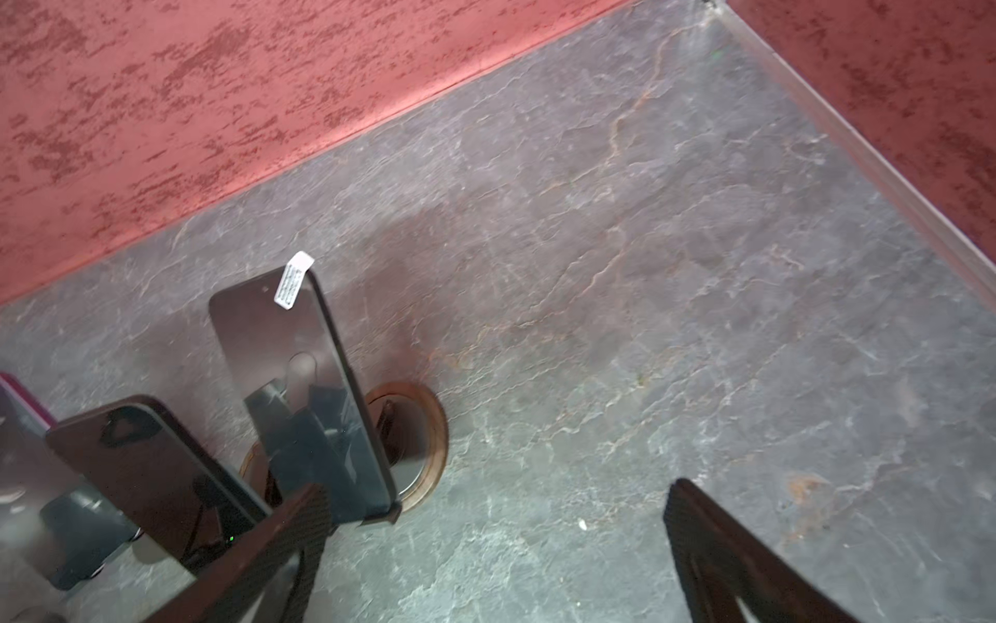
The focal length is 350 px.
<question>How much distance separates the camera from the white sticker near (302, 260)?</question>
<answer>about 18.8 centimeters</answer>
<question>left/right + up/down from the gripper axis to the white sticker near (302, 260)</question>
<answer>9.9 centimeters left, 2.1 centimeters up</answer>
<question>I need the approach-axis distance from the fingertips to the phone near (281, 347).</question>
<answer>about 10.6 centimeters</answer>
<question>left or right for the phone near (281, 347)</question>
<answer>left</answer>
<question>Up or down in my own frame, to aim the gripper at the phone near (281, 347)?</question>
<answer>down</answer>
